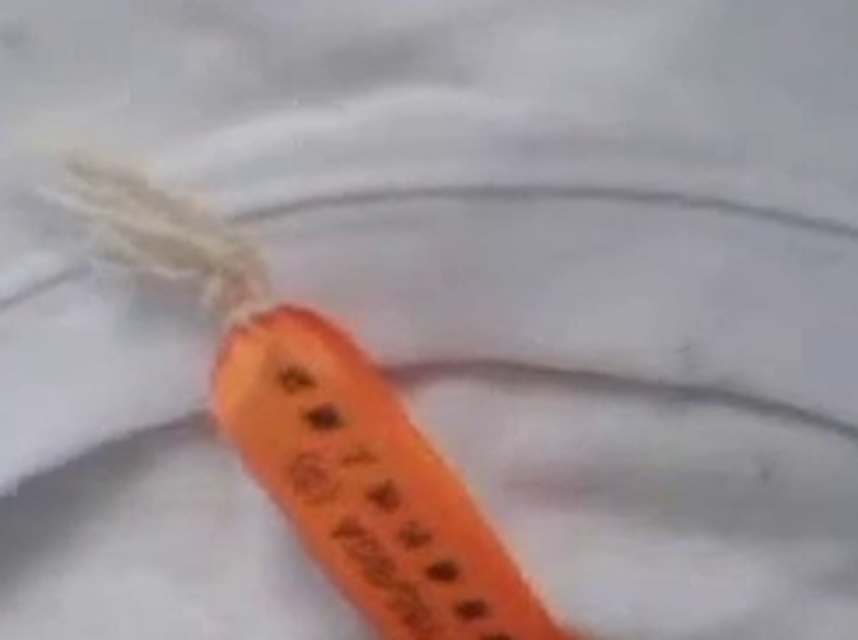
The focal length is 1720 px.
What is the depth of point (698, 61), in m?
0.153
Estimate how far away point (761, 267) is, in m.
0.156
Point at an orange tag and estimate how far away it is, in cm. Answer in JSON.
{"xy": [313, 414], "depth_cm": 15.7}
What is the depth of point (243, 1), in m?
0.159
